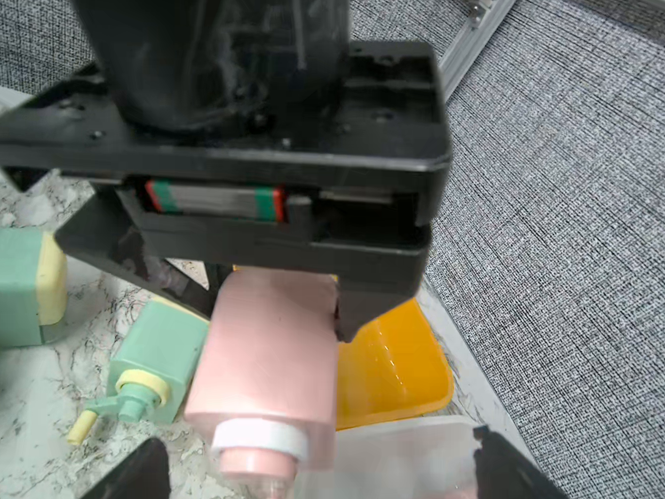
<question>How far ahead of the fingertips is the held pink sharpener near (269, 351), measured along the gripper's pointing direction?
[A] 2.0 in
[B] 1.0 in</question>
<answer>[B] 1.0 in</answer>
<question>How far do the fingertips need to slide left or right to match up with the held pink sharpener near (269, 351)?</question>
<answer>0.7 in to the left</answer>
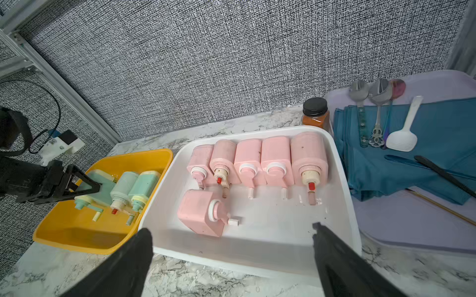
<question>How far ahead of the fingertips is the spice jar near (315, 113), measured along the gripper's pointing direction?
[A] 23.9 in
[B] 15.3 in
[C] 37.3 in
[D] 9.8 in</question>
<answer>[D] 9.8 in</answer>
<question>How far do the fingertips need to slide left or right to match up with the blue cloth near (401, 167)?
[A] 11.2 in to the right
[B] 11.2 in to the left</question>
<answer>[A] 11.2 in to the right</answer>
